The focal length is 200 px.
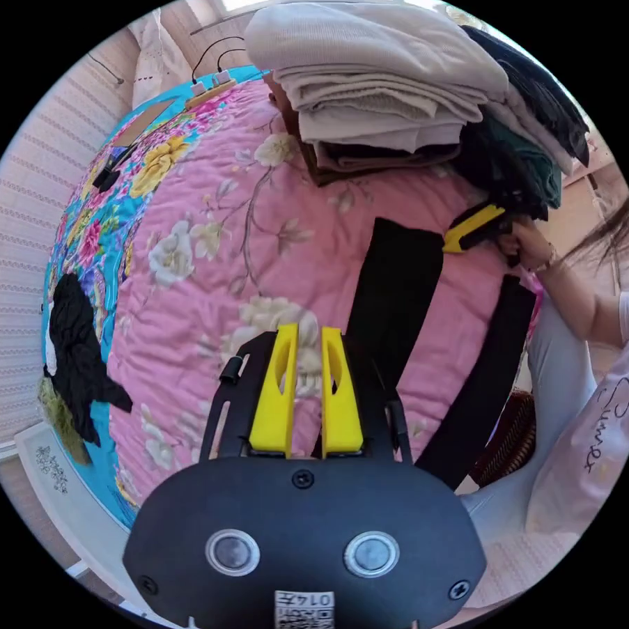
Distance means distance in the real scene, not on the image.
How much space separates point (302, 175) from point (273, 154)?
0.081m

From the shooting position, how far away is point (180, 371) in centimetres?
29.2

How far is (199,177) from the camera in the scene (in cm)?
31.2

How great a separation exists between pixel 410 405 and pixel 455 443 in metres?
0.124

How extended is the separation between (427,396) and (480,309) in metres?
0.168

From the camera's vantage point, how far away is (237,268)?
0.953 ft

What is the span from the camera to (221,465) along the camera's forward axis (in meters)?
0.044

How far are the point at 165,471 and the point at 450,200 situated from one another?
32.35 inches

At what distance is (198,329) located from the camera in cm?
29.1

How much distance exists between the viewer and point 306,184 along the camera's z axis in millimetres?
294

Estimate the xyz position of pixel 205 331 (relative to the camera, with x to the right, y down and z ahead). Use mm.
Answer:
(-177, 27, 291)

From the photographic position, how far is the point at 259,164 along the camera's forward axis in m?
0.296

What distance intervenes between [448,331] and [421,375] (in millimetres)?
79

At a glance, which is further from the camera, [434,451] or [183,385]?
[183,385]

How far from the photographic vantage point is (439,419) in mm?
257

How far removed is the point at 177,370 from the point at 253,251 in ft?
0.807

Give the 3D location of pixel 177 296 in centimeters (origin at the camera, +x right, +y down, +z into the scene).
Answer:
(-23.5, -3.4, 29.1)

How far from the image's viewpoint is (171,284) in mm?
292

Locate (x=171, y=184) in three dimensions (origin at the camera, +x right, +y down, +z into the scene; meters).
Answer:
(-0.329, -0.305, 0.323)
